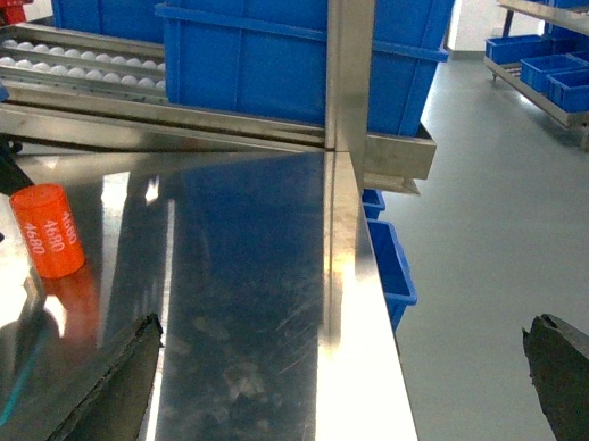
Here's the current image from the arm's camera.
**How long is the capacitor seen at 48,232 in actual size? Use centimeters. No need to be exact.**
9

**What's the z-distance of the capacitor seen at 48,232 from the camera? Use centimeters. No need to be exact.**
42

